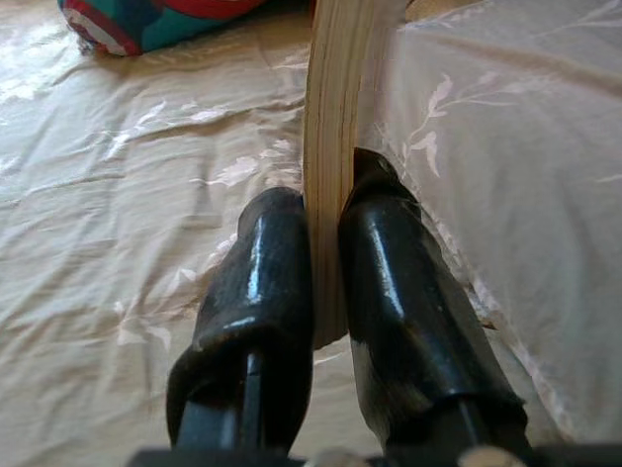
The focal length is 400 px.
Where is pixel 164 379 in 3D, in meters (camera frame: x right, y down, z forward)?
(-0.144, 0.143, 0.383)

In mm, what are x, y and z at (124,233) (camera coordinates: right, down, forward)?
(-245, 1, 508)

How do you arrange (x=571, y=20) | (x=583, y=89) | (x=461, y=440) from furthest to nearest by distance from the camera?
(x=571, y=20), (x=583, y=89), (x=461, y=440)

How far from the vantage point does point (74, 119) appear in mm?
677

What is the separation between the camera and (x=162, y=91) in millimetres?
709

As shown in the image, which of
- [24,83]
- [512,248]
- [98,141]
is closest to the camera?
[512,248]

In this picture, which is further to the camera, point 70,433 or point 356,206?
point 70,433

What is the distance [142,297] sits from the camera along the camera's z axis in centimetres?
44.0

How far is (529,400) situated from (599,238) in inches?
5.85

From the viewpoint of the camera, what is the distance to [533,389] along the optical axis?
0.339 m

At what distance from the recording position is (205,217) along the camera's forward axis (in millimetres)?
514

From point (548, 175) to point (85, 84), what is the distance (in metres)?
0.792

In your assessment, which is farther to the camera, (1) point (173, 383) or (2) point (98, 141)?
(2) point (98, 141)

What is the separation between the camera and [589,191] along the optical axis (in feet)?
1.144

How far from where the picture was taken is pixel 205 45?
0.798m

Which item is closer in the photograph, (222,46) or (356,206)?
(356,206)

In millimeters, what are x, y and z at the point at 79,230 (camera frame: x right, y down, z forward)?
(-309, -5, 518)

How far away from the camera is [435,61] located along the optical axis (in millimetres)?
517

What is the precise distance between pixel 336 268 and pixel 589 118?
1.470ft

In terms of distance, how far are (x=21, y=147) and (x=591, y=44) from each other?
0.845 meters

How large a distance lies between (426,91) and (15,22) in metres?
1.011

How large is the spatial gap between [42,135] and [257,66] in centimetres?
39.2

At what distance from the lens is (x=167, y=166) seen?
1.922 feet
